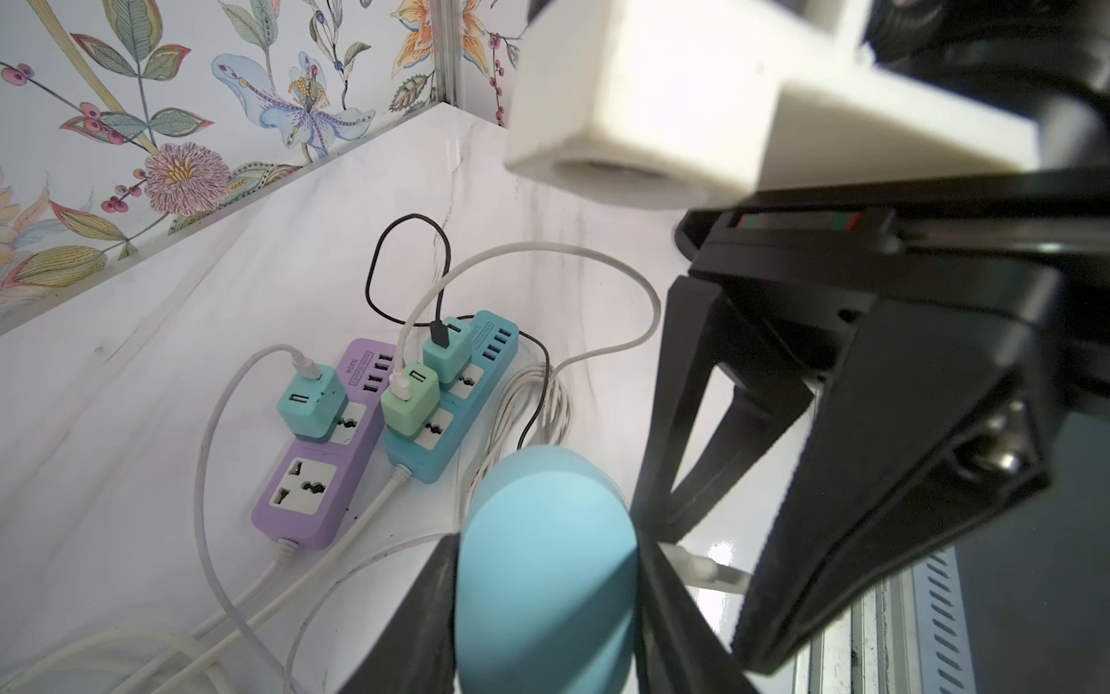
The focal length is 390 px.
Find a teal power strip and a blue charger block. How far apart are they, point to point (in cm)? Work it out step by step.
Teal power strip: pixel (425, 454), depth: about 30.5 cm
Blue charger block: pixel (545, 579), depth: about 7.3 cm
Offset in the image plane: about 10.6 cm
Depth offset = 30.5 - 7.3 = 23.2 cm
Total distance = sqrt(offset in the image plane^2 + depth offset^2) = sqrt(10.6^2 + 23.2^2) = 25.5 cm
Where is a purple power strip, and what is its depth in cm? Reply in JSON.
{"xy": [310, 490], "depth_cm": 27.9}
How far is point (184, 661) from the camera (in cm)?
23.7
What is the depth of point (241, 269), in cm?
42.8
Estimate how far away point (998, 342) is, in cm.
6.0
